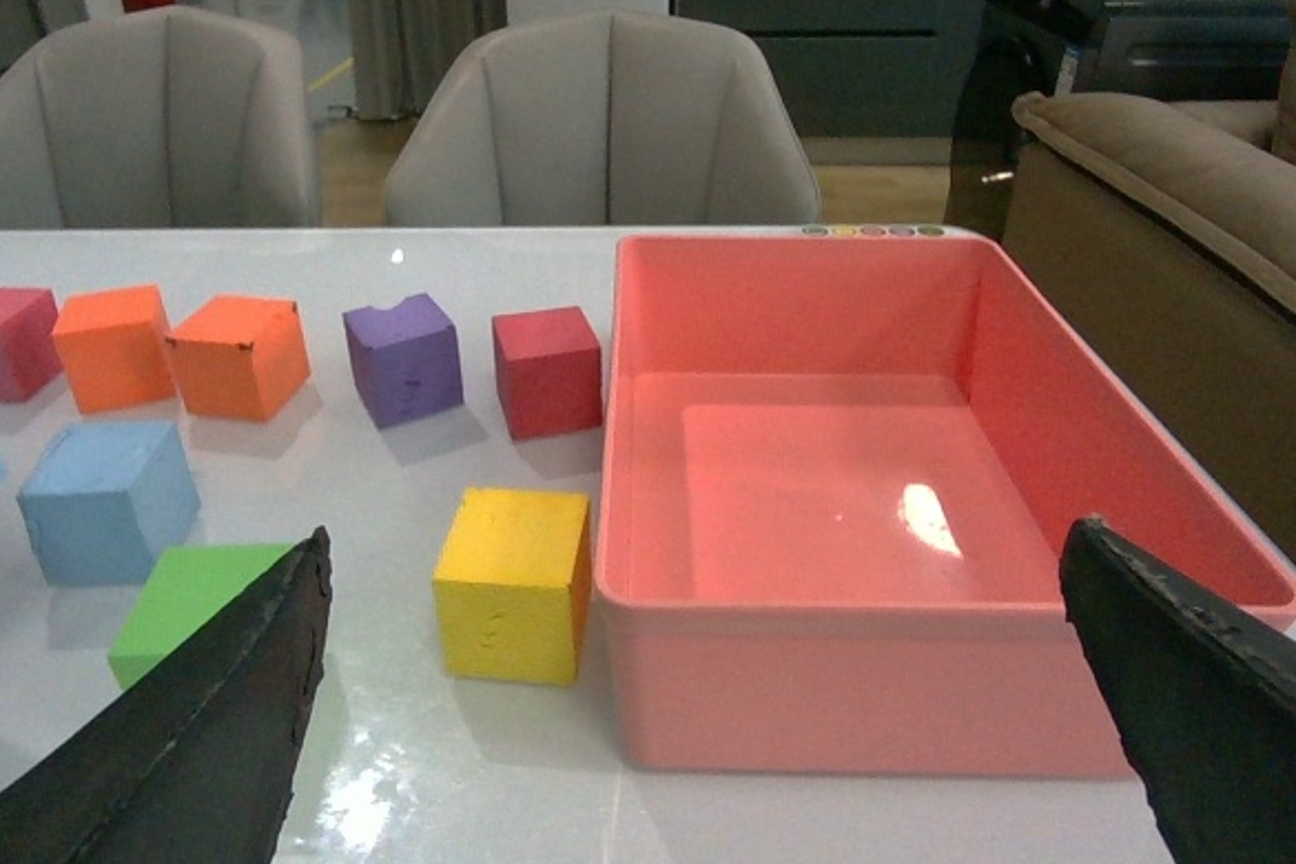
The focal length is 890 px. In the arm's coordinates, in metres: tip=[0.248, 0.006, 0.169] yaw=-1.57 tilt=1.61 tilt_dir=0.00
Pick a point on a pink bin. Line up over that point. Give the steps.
Pink bin: pixel (876, 685)
Where the gripper would land: below the picture
Gap right in the picture ≈ 0.092 m
Gap up in the picture ≈ 0.153 m
Picture right, in the arm's axes = (cos(yaw), sin(yaw)) = (cos(-1.57), sin(-1.57)) = (0.001, -1.000)
Picture up, in the arm's axes = (-sin(yaw), cos(yaw)) = (1.000, 0.001)
Move = gap right × picture right + gap up × picture up = 0.092 × (0.001, -1.000) + 0.153 × (1.000, 0.001) = (0.153, -0.092) m
New position = tip + move = (0.248, 0.006) + (0.153, -0.092) = (0.401, -0.086) m
Length of the move = √(0.153² + (-0.092)²) = 0.179 m
Lined up to begin with (within 0.02 m)? 0.179 ≥ 0.02, so no
